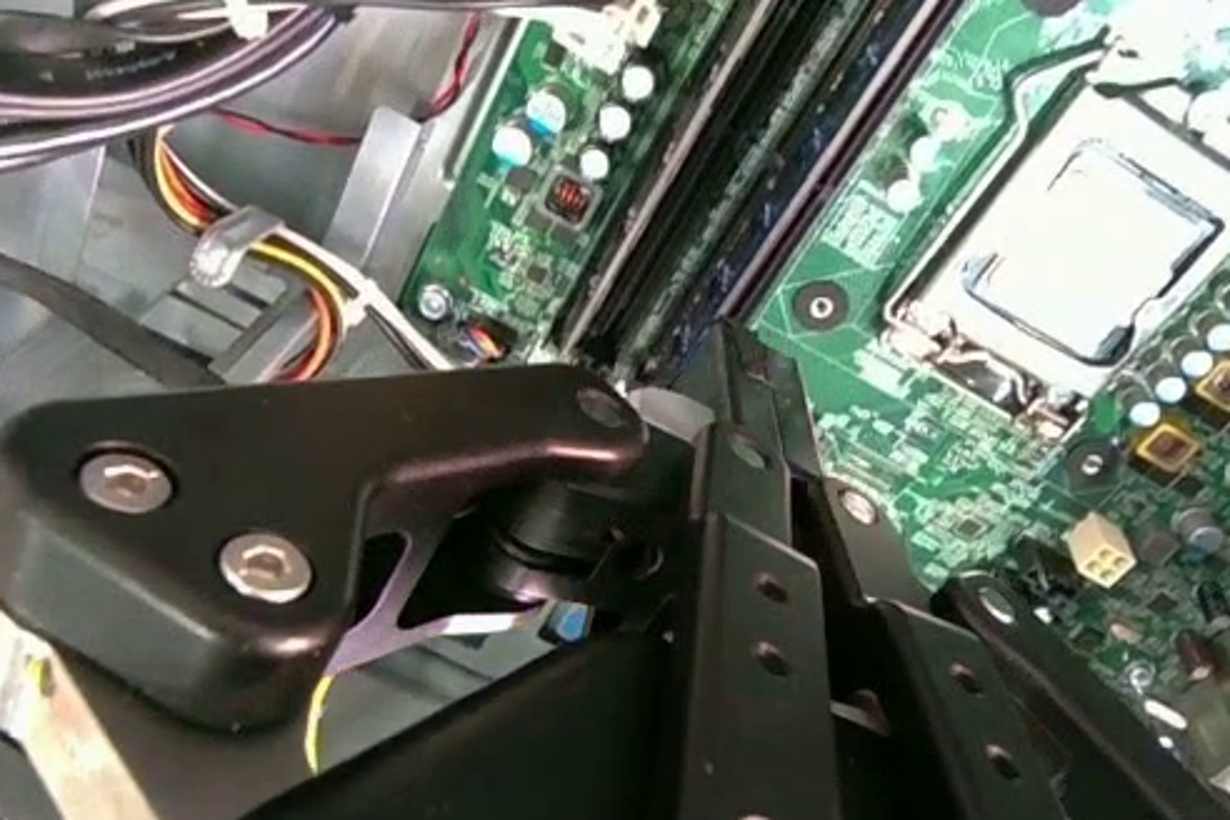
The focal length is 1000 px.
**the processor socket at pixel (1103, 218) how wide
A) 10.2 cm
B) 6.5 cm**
B

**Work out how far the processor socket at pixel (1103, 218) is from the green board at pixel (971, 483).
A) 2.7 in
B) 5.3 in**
A

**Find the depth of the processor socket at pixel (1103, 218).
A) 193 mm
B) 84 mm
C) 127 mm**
A

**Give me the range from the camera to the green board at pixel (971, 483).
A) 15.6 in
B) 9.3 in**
B

